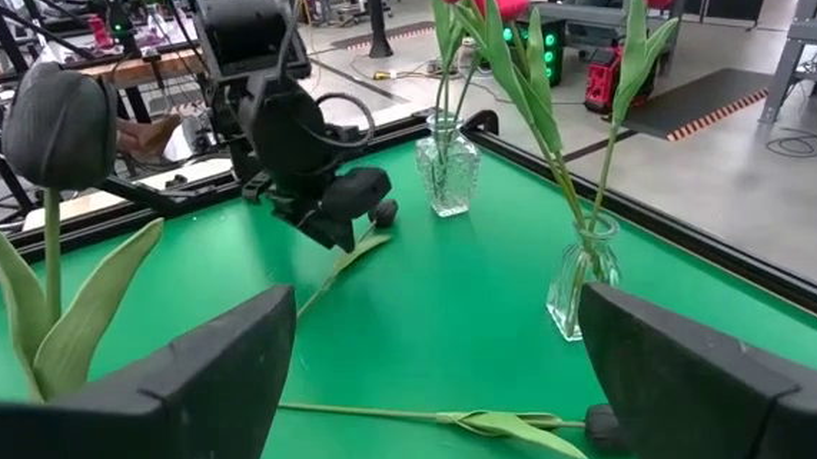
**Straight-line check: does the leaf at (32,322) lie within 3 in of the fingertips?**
No

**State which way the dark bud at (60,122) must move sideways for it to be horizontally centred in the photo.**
Right

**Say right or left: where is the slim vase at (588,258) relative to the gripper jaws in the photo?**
Right

